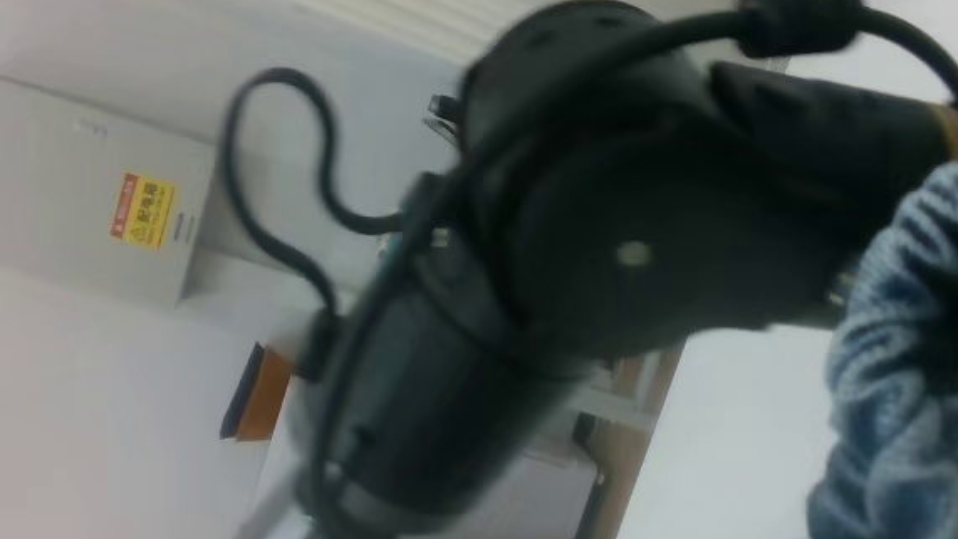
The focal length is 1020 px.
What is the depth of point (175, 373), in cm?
315.4
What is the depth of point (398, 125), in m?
2.948
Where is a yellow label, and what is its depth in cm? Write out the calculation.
Location: (148, 209)
Endpoints: (134, 243), (151, 178)
Size in pixels = sqrt((151 - 134)^2 + (243 - 178)^2) = 67 px
Physical size: about 19.7 cm
Distance from the camera = focal length * physical size / size in pixels = 1020 * 19.7 / 67 = 299.9 cm
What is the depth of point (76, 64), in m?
2.787
